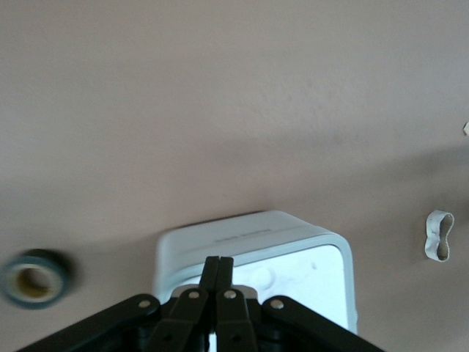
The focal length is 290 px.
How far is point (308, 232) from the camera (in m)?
0.223
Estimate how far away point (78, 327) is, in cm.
9.9
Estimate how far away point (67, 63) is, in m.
0.258
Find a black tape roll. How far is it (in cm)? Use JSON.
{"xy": [37, 276], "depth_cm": 26.6}
